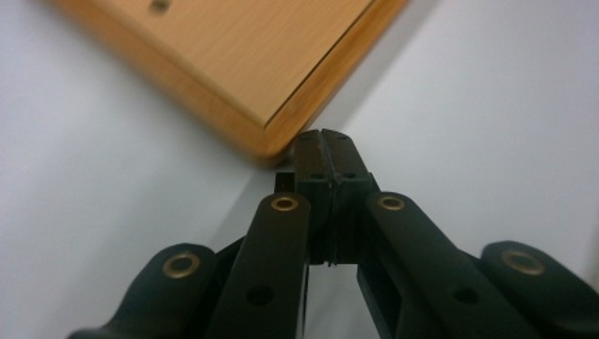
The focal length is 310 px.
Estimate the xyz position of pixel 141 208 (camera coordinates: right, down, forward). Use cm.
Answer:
(-6.2, 1.5, 11.9)

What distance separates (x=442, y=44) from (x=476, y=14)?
2.9 cm

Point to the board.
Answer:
[233,64]

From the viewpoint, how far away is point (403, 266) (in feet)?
0.192

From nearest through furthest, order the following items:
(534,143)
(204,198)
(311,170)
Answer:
(311,170), (204,198), (534,143)

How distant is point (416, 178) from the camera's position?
13.4cm

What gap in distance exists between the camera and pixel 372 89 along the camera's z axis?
0.141 metres

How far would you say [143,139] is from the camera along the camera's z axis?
0.126 m

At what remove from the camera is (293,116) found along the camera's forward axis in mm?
125

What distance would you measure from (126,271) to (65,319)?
2.4 centimetres

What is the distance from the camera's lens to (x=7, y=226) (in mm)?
111

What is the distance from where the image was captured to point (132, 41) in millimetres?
120

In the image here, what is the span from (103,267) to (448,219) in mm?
139

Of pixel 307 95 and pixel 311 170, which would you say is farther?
pixel 307 95

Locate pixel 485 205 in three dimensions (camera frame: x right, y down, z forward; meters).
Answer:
(0.082, 0.016, 0.135)

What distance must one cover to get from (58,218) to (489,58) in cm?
20.5

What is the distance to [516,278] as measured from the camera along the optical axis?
2.20 inches

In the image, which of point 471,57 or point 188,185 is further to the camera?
point 471,57
